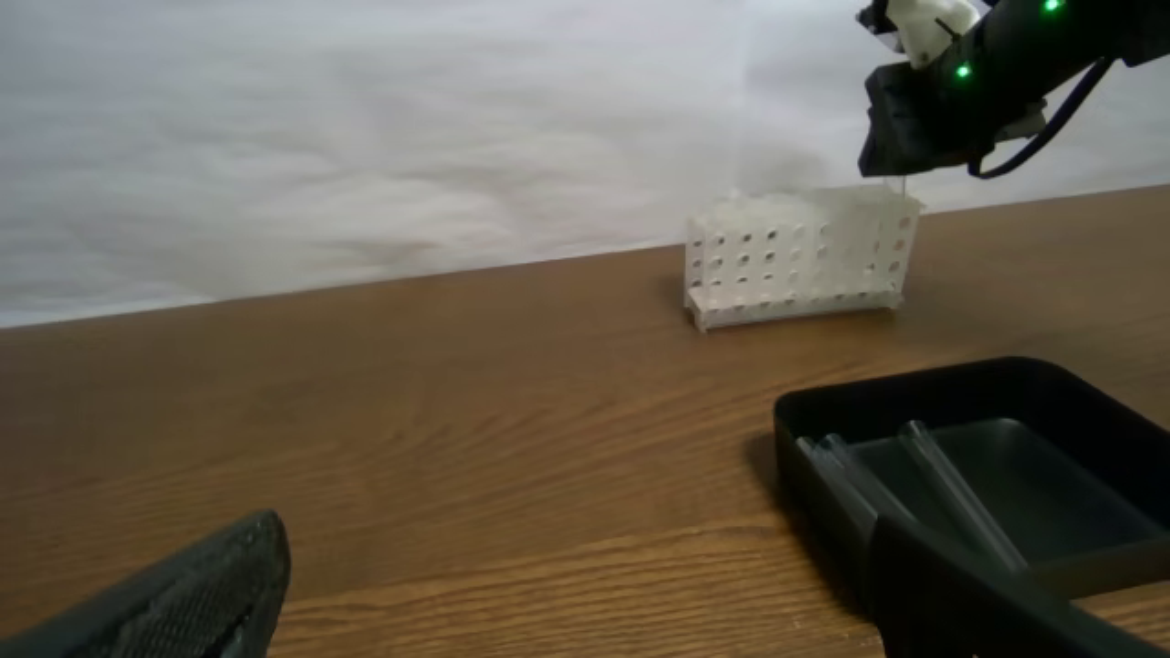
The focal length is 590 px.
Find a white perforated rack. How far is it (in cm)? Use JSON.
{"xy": [794, 254], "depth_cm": 47.5}
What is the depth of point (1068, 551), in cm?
28.9
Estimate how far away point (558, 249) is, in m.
0.641
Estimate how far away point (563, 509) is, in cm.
33.2
